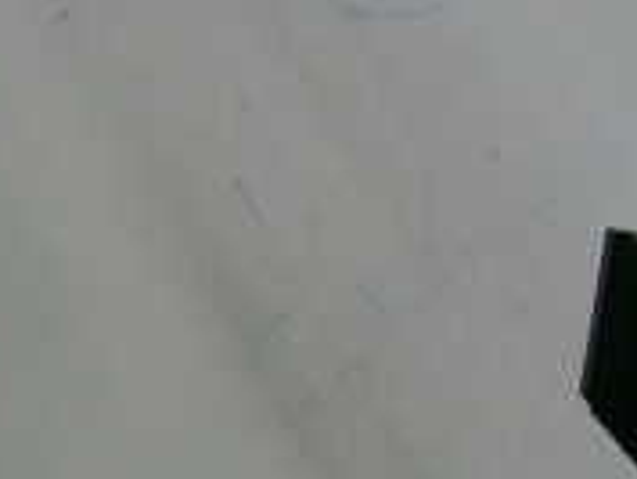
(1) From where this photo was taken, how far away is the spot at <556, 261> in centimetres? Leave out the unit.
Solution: 26.1
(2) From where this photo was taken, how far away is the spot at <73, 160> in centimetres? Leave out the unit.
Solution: 25.1
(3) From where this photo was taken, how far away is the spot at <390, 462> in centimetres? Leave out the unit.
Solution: 24.6
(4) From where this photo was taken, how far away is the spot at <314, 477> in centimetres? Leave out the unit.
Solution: 24.3
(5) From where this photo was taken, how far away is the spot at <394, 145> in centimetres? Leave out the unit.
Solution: 26.2
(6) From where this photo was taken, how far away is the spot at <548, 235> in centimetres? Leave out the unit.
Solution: 26.2
